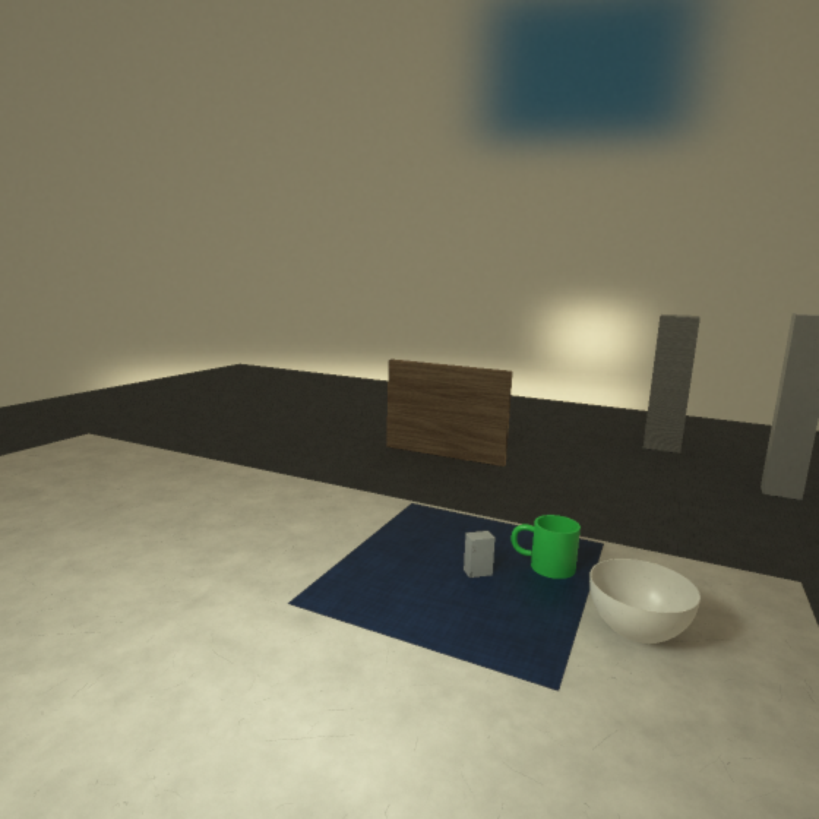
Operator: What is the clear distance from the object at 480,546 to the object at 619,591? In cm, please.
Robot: 16.4
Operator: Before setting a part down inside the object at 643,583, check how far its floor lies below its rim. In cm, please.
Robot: 6.8
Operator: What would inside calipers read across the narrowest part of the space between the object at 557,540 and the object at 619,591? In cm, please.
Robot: 7.7
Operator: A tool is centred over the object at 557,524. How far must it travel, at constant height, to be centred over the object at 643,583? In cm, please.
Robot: 18.9
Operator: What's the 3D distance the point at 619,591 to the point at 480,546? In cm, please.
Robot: 22.5
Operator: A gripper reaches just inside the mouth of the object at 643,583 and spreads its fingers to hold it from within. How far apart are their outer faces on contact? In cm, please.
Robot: 14.4
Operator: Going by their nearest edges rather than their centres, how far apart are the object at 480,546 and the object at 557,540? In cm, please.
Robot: 5.3
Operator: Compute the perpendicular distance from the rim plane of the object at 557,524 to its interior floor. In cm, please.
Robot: 7.6
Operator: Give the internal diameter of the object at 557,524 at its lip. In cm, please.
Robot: 6.8
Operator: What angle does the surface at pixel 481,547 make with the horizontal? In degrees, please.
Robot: 89
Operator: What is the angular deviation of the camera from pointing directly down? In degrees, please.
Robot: 77
